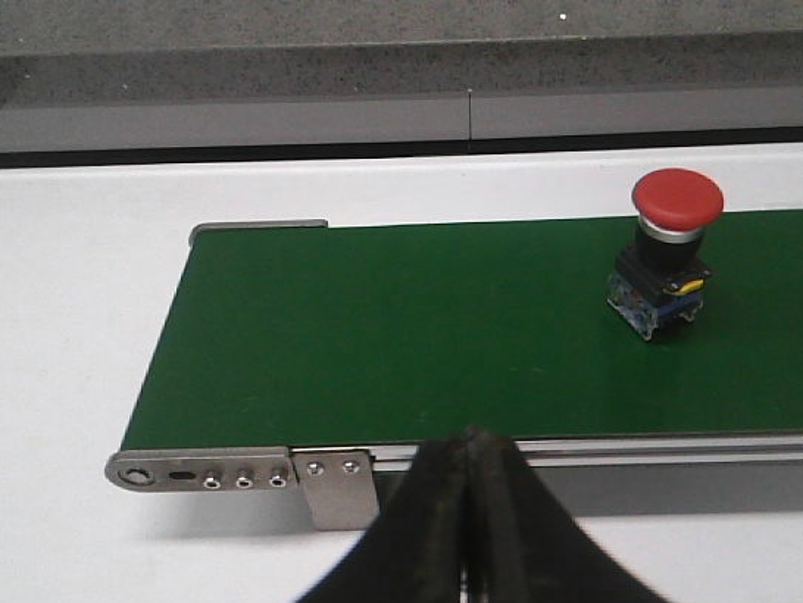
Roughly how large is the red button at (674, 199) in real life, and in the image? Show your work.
True size ≈ 3.6 cm
Opposite edges: (633, 199), (722, 199)
Size in the image = 722 - 633 = 89 px
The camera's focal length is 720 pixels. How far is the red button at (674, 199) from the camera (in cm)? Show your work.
Distance = focal length * true size / size in the image = 720 * 3.6 / 89 = 29.1 cm
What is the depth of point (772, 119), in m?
0.56
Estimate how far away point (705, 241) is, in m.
0.39
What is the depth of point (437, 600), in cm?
7.3
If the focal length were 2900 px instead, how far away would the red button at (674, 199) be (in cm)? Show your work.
Distance = focal length * true size / size in the image = 2900 * 3.6 / 89 = 117.3 cm
